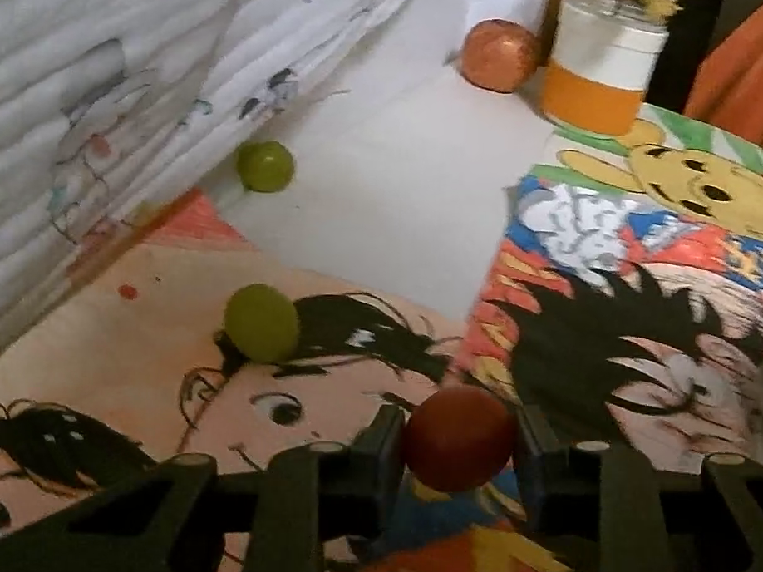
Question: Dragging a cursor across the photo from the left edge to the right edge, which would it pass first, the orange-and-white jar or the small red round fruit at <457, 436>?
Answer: the small red round fruit

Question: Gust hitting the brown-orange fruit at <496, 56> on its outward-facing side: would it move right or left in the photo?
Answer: left

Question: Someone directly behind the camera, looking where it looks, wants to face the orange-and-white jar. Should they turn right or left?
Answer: right

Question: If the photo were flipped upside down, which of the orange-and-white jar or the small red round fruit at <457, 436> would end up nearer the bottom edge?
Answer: the orange-and-white jar

